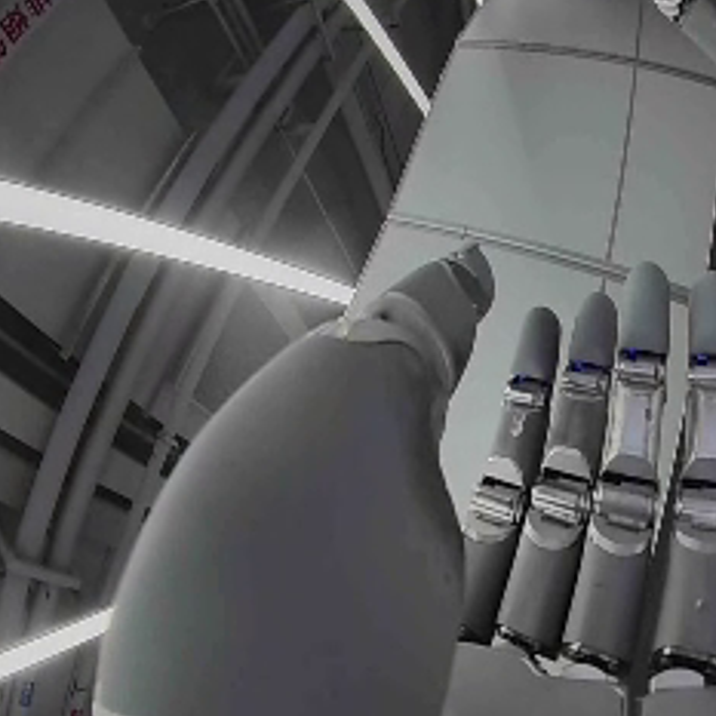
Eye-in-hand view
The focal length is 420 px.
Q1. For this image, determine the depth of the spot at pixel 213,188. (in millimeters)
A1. ~2115 mm

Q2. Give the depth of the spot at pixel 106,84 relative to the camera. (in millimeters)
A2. ~1619 mm

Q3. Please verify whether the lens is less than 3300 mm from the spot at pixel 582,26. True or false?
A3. true

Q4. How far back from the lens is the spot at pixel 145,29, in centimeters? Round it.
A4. ~194 cm

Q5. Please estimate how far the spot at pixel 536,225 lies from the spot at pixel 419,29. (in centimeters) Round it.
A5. ~292 cm

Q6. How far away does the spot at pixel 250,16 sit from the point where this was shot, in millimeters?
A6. ~2325 mm

